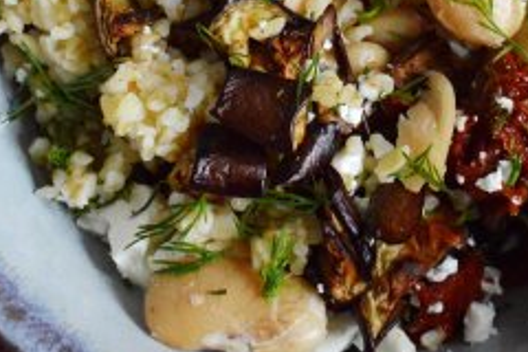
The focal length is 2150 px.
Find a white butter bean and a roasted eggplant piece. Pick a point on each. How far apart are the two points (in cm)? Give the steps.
White butter bean: at (234, 313), depth ≈ 34.5 cm
Roasted eggplant piece: at (342, 247), depth ≈ 34.5 cm
Difference in the image plane ≈ 2.0 cm
Depth difference = 34.5 − 34.5 = 0.0 cm
Distance = √(difference in the image plane² + depth difference²) = √(2.0² + 0.0²) = 2.0 cm
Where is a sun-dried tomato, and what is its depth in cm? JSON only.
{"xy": [509, 135], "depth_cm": 34.4}
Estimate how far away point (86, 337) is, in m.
0.344
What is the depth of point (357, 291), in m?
0.347
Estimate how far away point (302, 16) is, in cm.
35.1
